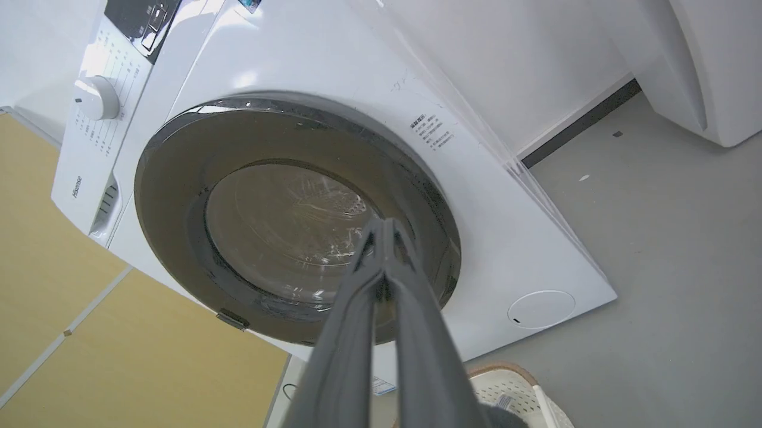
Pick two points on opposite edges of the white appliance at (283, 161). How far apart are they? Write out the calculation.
Real size ≈ 81.5 cm
Endpoints: (89, 44), (553, 324)
Apparent size = sqrt((553 - 89)^2 + (324 - 44)^2) = 542 px
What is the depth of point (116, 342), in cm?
85.7
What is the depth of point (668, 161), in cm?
58.3
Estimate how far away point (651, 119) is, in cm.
67.2
